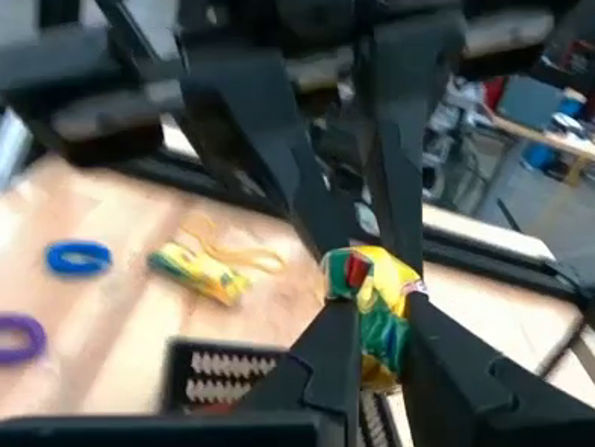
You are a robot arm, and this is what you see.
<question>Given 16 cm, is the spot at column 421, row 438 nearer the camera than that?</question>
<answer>yes</answer>
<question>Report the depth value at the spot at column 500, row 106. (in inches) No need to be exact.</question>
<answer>80 in</answer>
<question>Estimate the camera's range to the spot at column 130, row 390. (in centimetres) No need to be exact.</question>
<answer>36 cm</answer>
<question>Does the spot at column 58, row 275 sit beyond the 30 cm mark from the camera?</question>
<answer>yes</answer>
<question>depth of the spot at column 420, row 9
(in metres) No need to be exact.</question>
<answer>0.15 m</answer>
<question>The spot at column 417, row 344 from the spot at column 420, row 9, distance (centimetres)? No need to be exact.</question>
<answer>12 cm</answer>
